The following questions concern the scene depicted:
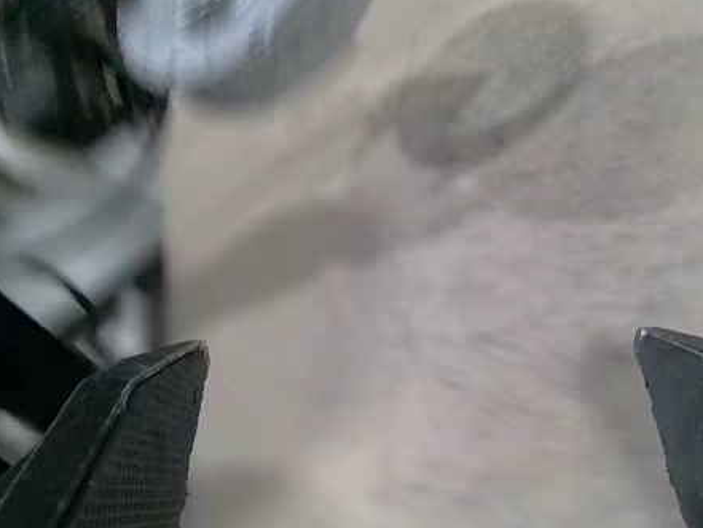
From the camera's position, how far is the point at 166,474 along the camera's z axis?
0.273ft

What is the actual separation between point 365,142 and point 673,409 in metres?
0.287

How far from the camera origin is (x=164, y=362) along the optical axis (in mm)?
88

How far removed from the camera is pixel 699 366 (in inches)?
3.31

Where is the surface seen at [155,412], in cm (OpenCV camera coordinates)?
(-2.5, 1.9, 8.1)

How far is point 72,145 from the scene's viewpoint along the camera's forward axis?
9.07 inches

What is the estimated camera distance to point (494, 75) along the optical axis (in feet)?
1.080

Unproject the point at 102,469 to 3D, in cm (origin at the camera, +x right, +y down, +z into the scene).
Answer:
(-2.6, 2.2, 6.5)

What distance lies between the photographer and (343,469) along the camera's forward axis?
24.0cm

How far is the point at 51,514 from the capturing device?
5.9 centimetres

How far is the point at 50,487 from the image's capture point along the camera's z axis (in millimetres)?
62

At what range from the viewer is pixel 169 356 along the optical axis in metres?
0.091

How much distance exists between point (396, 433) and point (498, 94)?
18.0 centimetres

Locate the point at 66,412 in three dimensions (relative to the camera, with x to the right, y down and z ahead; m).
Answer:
(-0.033, 0.017, 0.073)
